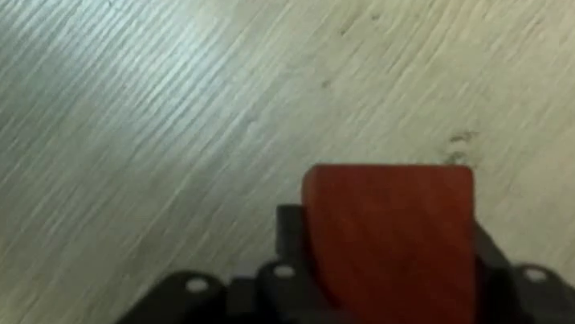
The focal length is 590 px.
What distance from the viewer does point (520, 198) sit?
0.26m

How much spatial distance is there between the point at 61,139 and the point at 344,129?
12.4 cm

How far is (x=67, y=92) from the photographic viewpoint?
0.26m

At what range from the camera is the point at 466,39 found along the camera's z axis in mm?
266

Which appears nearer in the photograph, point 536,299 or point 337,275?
point 536,299

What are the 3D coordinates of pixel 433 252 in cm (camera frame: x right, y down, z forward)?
(3.5, 2.2, 14.5)

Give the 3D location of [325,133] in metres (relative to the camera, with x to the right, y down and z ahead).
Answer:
(0.016, -0.012, 0.259)

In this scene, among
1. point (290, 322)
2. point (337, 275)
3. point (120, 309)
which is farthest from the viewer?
point (120, 309)

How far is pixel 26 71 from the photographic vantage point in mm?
256

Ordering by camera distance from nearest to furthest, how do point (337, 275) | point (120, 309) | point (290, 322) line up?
1. point (290, 322)
2. point (337, 275)
3. point (120, 309)

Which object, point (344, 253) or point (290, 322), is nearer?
point (290, 322)

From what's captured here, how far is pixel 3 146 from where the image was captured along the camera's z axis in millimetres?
254

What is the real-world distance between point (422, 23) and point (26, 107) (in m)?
0.18

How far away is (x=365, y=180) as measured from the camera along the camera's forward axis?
0.498 ft

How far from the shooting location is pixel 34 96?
25.6 cm

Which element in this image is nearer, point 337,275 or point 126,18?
point 337,275

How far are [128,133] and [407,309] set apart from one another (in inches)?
6.26

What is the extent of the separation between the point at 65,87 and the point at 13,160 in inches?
1.56

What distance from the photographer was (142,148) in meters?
0.26

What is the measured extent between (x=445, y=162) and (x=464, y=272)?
0.406 ft

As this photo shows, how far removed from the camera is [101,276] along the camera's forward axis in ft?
0.83

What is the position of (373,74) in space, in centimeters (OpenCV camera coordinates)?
(3.7, -3.8, 26.3)
